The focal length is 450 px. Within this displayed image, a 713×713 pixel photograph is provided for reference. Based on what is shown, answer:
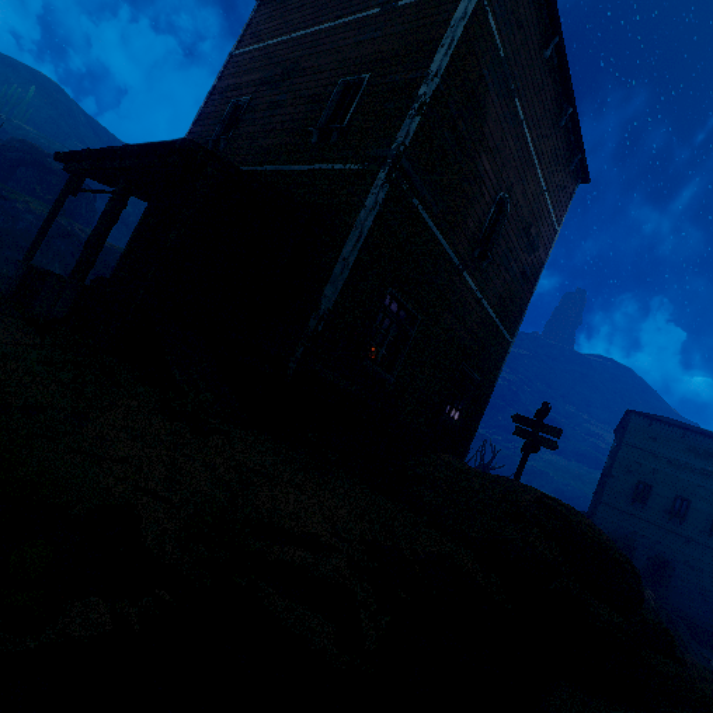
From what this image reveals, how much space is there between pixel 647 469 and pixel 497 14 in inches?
1073

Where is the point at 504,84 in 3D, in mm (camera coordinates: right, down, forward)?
(3277, -5947, 10002)

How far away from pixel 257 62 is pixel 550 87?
304 inches

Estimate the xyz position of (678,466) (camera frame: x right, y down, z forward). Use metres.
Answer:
(19.46, 6.68, 26.57)

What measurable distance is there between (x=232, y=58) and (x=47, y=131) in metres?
85.3

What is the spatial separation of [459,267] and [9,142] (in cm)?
4149

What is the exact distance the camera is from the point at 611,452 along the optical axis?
107 ft

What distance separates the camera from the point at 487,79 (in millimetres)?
9448

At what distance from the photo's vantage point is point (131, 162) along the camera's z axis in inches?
348

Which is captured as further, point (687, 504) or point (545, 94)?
point (687, 504)

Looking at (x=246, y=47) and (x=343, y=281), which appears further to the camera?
(x=246, y=47)

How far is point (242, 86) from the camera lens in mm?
12283

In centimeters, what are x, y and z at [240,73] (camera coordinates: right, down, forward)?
(-316, -776, 1265)

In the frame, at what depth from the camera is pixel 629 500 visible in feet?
88.6

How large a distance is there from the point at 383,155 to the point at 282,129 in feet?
11.4

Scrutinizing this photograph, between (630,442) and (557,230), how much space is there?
64.9 feet

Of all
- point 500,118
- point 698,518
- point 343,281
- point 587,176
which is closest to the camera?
point 343,281

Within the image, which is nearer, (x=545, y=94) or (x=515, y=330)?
(x=545, y=94)

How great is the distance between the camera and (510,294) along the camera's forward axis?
13.0 meters

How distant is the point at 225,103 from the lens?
12460 millimetres

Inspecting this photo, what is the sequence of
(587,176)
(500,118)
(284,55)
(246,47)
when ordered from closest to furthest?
(500,118), (284,55), (246,47), (587,176)

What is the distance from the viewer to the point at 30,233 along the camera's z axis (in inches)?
978

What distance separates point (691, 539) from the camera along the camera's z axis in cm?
2521
